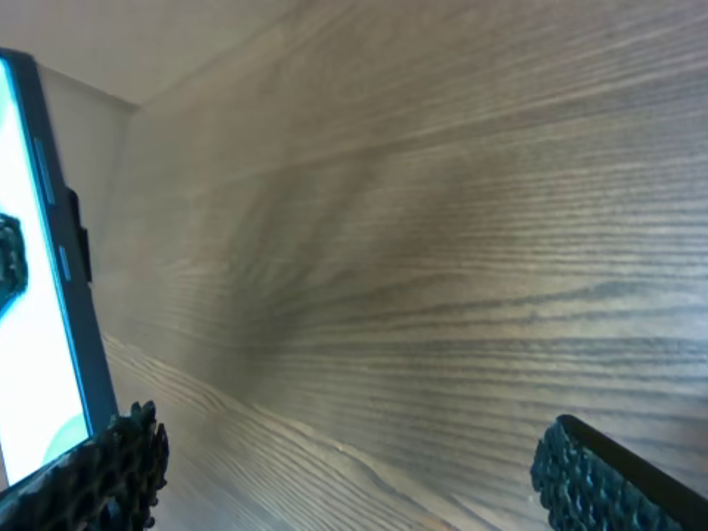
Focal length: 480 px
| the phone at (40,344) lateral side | left |
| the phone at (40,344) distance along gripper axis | 4.5 centimetres |
